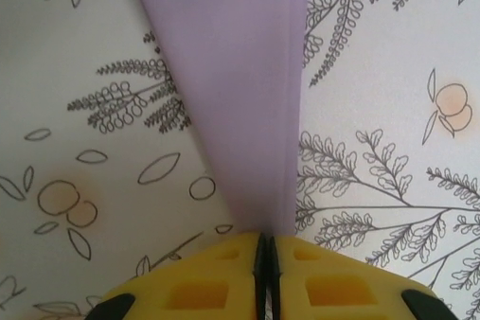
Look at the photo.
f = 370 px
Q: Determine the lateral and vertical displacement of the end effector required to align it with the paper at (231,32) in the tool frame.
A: left: 0.9 cm / up: 5.2 cm
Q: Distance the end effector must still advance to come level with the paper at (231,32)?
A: 1.5 cm
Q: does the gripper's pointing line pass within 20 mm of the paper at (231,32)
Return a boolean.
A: false
